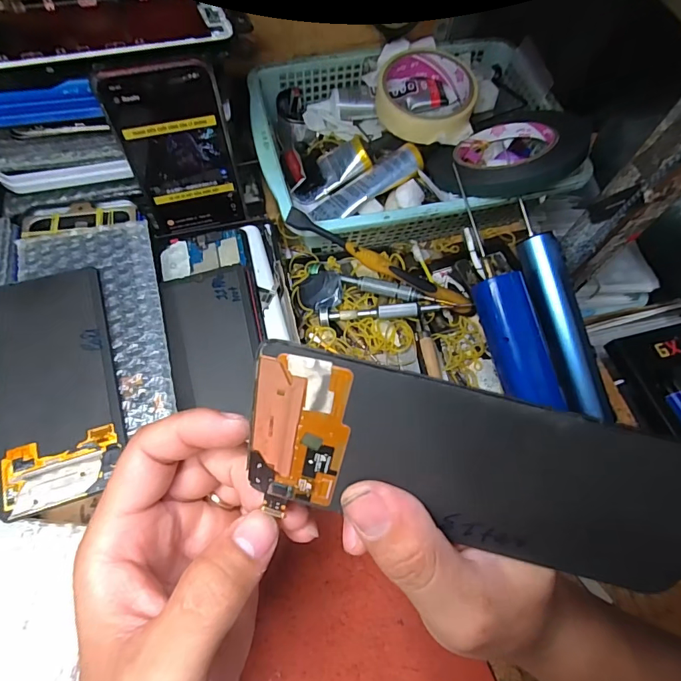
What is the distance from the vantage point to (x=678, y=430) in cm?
33.1

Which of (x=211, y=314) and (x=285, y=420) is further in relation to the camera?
(x=211, y=314)

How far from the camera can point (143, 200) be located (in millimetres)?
346

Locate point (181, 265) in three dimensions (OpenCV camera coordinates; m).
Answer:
(-0.127, -0.060, 0.339)

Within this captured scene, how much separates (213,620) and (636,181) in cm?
30.9

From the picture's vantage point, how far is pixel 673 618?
0.28 meters

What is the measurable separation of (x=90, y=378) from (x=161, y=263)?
112 millimetres

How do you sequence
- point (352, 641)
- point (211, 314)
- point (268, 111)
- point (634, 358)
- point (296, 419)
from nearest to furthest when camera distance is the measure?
point (296, 419), point (352, 641), point (211, 314), point (634, 358), point (268, 111)

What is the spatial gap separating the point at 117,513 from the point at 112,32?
1.029 ft

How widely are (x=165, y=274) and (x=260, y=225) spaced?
0.288ft

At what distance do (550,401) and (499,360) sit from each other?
4.5 centimetres

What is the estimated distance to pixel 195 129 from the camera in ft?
0.99

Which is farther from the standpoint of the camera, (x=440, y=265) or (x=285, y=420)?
(x=440, y=265)

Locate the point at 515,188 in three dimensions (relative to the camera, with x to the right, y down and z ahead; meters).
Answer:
(0.137, -0.119, 0.333)

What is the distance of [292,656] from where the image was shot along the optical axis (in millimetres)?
264

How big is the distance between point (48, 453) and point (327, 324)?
0.662 ft

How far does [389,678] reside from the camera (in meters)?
0.26

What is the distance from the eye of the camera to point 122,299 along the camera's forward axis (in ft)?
0.98

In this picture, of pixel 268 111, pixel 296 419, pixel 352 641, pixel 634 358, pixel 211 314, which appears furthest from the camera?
pixel 268 111

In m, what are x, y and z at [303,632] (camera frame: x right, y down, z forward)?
(-0.023, 0.185, 0.270)

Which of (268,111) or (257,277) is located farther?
(268,111)

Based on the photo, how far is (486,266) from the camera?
325mm

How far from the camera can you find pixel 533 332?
0.31 meters
